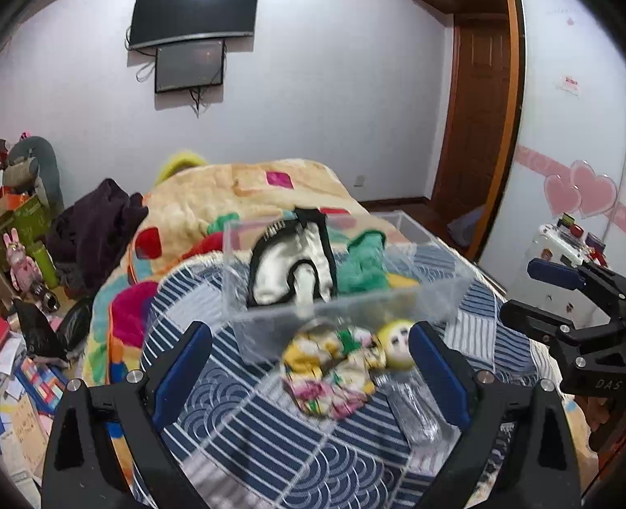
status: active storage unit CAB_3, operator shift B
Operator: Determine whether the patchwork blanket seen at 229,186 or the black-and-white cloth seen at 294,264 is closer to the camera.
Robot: black-and-white cloth
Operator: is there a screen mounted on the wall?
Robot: Yes, there's a dark screen up on the back wall.
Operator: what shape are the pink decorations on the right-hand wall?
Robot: hearts
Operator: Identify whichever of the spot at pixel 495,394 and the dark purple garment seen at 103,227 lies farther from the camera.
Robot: dark purple garment seen at 103,227
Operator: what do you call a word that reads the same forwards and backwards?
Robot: a palindrome
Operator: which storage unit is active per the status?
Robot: CAB_3
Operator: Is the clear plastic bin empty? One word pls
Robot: No
